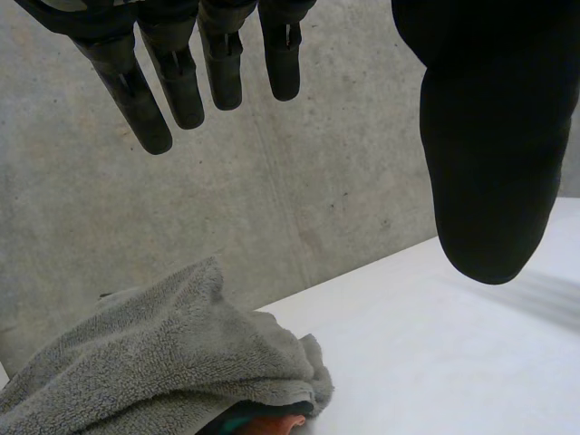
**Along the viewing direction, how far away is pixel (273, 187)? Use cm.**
Around 72.6 cm.

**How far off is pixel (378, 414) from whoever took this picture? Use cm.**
It's roughly 36.2 cm from the lens.

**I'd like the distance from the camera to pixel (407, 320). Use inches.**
Close to 20.5 in.

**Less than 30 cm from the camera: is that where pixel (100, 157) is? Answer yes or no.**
no

